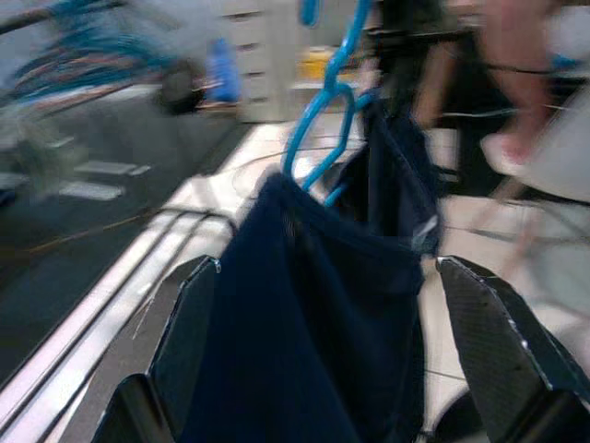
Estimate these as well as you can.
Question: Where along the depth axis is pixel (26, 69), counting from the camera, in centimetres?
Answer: 84.1 cm

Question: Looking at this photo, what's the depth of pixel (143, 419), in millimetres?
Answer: 66 mm

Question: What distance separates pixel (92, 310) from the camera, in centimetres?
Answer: 113.9 cm

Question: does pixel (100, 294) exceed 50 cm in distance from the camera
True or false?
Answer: true

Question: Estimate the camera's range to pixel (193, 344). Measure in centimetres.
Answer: 8.4 cm

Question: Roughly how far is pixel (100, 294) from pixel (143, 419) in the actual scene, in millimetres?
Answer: 1284 mm

